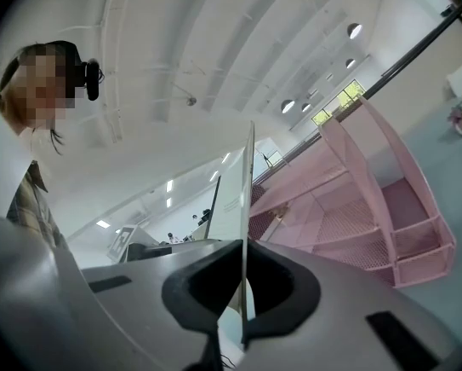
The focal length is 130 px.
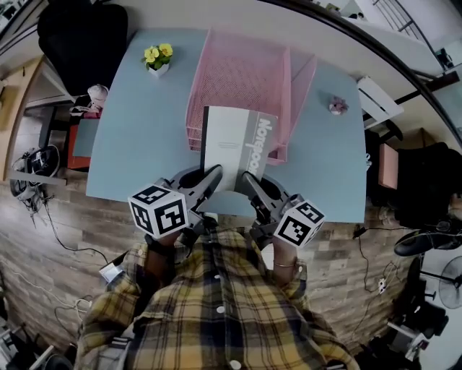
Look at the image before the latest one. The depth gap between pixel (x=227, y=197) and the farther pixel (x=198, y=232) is 149 cm.
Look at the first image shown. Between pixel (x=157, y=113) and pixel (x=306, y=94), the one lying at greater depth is pixel (x=306, y=94).
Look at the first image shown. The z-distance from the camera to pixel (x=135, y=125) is 235 cm.
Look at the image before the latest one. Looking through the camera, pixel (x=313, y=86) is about 380 cm away.
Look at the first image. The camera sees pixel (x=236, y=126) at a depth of 423 cm.
